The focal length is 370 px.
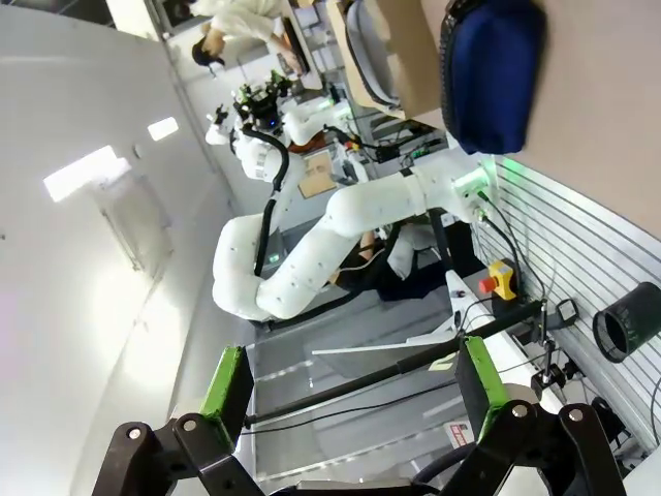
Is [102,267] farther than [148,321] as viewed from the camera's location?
No

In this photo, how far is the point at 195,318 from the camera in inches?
122.81

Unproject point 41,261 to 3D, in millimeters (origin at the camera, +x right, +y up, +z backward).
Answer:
(-1533, -34, -1581)

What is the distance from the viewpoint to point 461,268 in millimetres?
2394

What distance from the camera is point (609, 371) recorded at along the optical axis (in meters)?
0.549

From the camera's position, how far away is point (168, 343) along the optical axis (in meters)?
2.545

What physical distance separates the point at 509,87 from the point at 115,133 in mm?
3309

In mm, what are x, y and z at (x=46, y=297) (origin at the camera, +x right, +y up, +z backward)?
(-1466, -214, -1546)

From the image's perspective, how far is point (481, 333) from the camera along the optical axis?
58.9 centimetres

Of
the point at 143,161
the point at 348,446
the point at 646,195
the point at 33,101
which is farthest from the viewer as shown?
the point at 143,161

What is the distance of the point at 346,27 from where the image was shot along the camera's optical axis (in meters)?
0.572

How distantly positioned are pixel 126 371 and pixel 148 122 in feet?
8.929

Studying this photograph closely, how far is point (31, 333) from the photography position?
135.7 centimetres

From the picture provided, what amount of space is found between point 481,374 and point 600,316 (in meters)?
0.474

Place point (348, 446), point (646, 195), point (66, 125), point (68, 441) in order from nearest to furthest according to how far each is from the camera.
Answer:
point (646, 195), point (68, 441), point (66, 125), point (348, 446)

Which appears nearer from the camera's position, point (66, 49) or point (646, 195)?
point (646, 195)

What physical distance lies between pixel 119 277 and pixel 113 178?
32.67 inches

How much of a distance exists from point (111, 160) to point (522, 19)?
304.9 cm

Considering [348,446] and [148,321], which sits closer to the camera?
[148,321]

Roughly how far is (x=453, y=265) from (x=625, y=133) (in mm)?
2216

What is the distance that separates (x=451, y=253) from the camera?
2344 mm

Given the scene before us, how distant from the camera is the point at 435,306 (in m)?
3.799

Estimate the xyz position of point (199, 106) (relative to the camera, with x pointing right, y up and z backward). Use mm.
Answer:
(-2053, 2324, -5340)
